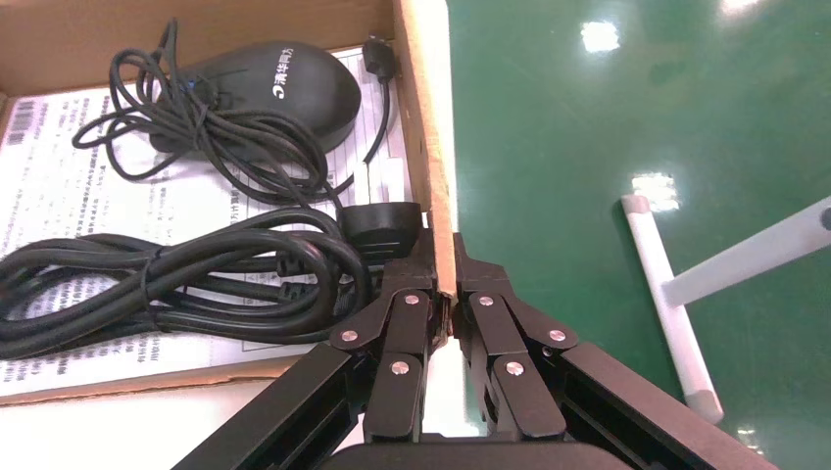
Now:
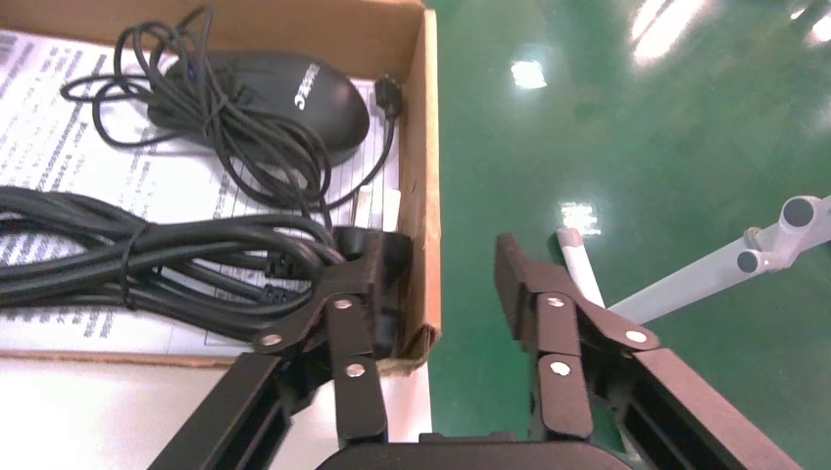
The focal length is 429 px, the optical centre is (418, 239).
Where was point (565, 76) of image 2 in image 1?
[639, 34]
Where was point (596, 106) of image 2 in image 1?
[673, 64]
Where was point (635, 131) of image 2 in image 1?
[718, 89]
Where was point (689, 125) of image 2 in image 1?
[786, 79]
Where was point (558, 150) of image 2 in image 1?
[628, 113]
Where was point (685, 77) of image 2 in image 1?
[785, 24]
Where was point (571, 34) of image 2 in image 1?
out of view
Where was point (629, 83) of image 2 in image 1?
[715, 37]
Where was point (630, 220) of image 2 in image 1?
[708, 186]
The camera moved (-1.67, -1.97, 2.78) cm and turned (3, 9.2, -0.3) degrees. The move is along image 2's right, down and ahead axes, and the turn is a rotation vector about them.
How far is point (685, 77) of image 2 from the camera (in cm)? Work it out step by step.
Same point in image 1: (785, 24)
Lens distortion: small
Corrected for the turn = (785, 24) rotated by (-3, -9.2, 0.3) degrees = (674, 74)
Shift in x = 674 - 685 = -11 px
Pixels from centre = 674 - 418 = 256 px
Depth = (focal length * move right - pixels from centre * move ahead) / shift = (429 * (-1.67) - 256 * 2.78) / (-11) = (-716.43 - 711.68) / (-11) = -1428.11 / (-11) = 129.8 cm
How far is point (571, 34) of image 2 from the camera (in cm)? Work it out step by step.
Same point in image 1: out of view, so can't triangulate
Depth ~ 125.8 cm
